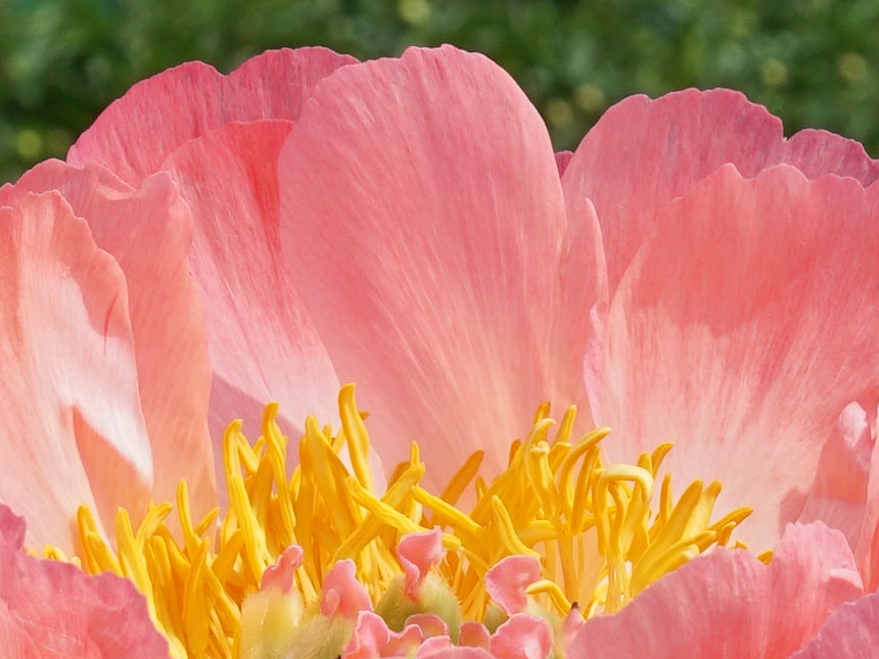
How much length does the flower center have? Measure in inches. Answer: approx. 3.0 inches
What's the distance from my viewpoint to the pink peony flower? Measure in inches. Answer: approx. 16.7 inches
How far away does the flower center sit from the point where this was shot? Measure in inches. Answer: approx. 16.6 inches
